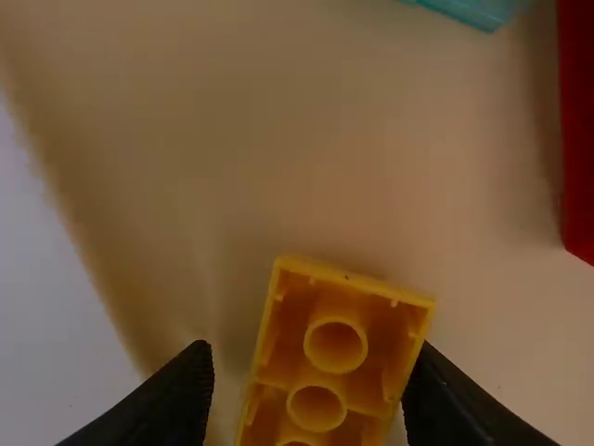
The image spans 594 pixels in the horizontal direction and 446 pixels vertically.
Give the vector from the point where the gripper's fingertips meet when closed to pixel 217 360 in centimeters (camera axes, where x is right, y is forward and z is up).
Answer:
(-2.6, 1.1, -0.5)

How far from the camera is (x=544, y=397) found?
0.311ft

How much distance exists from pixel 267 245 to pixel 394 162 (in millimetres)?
37

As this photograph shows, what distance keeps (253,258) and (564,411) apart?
0.092 m

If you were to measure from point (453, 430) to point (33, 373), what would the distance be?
0.129 m

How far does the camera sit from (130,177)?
0.093 meters

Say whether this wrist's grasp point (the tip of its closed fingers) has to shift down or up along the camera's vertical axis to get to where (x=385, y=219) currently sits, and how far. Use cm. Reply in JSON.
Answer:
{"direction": "up", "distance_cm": 3.6}

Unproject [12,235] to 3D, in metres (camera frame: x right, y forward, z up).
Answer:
(-0.085, 0.104, -0.003)

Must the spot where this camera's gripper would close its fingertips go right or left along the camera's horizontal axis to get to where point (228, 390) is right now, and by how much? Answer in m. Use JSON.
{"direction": "left", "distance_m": 0.023}

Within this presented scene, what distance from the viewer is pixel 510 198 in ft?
0.268

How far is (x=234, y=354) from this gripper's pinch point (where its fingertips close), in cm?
2.3

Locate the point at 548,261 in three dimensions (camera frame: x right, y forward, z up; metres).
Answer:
(0.057, 0.085, -0.008)

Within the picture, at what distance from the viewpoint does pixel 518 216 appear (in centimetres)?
8.3

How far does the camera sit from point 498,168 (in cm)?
8.0

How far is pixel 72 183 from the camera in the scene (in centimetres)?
9.5

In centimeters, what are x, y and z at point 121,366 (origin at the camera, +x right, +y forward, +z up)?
(-5.7, 11.1, -4.3)

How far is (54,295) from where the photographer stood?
0.352 feet

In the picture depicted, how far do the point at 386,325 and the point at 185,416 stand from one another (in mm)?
46

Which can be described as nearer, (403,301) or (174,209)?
(403,301)

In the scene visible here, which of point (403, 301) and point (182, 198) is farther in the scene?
point (182, 198)

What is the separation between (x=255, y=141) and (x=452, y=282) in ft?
0.194

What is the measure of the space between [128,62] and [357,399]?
0.301 feet

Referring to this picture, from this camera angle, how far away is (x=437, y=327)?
0.093 metres

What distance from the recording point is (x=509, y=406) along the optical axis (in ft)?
0.319

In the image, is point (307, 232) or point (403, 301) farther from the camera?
point (307, 232)
